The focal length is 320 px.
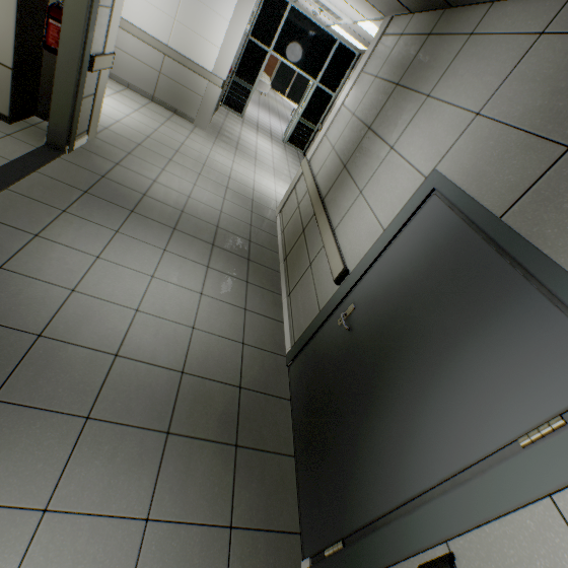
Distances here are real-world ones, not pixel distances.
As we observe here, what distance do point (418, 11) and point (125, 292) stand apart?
424 centimetres

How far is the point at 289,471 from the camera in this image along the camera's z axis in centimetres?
247

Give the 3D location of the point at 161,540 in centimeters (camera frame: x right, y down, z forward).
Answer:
(-67, 141, 182)

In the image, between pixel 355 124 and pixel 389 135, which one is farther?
pixel 355 124

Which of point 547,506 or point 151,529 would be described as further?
point 151,529

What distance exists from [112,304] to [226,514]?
1831 millimetres

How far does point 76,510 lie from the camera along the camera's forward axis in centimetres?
175

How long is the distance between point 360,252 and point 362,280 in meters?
0.34

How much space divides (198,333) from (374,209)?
196 centimetres

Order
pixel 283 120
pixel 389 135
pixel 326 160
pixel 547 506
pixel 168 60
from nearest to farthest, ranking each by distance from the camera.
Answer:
pixel 547 506 < pixel 389 135 < pixel 326 160 < pixel 168 60 < pixel 283 120

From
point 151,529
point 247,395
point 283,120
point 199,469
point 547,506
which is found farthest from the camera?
point 283,120

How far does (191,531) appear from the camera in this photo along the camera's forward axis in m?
1.91

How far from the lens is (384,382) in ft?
6.43

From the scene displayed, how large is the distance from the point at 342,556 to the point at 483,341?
139cm

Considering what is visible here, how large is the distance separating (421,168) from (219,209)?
333cm

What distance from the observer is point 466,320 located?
5.26 feet

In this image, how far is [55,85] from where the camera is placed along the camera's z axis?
144 inches

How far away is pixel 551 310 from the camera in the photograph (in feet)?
4.14

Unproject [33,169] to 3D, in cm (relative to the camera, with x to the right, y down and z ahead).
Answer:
(-264, -121, 355)

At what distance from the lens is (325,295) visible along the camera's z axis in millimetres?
3125

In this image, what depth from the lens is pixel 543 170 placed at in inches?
60.0

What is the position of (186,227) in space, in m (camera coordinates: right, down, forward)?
(-1.25, -0.73, 4.22)

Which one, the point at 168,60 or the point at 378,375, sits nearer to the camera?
the point at 378,375
